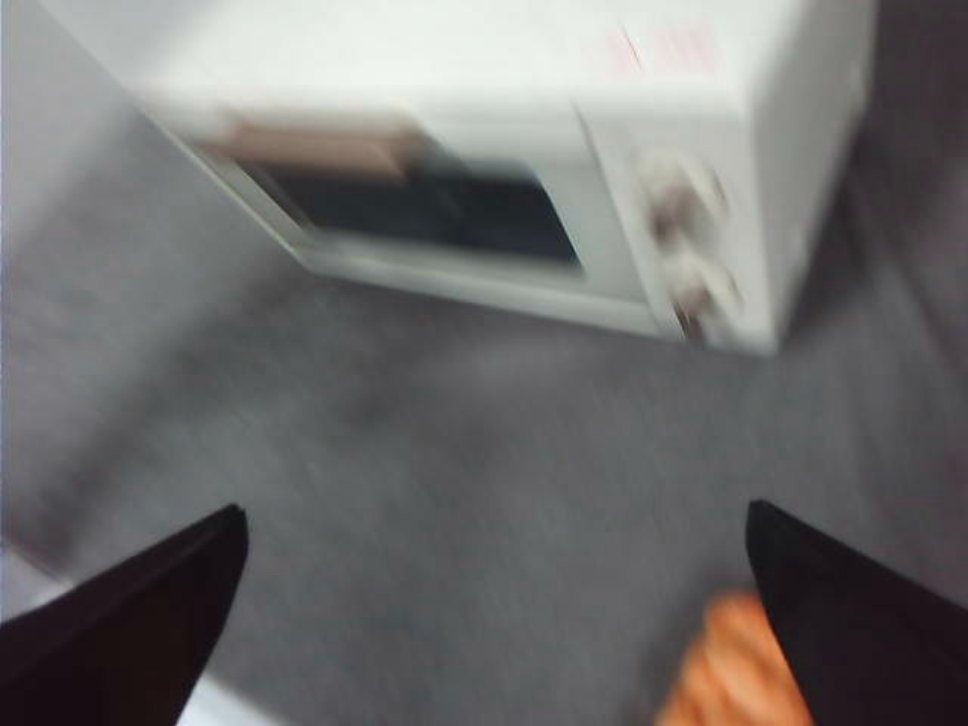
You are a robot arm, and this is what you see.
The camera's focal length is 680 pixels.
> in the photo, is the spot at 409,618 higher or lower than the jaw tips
In the photo, the spot at 409,618 appears lower than the jaw tips.
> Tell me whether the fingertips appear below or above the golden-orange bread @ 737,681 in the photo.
The fingertips appear above the golden-orange bread @ 737,681 in the photo.
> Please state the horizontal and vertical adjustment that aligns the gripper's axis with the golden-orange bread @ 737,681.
The offset is 0.102 metres to the right and 0.162 metres down.
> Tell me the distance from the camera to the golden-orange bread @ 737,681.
Its depth is about 0.293 metres.
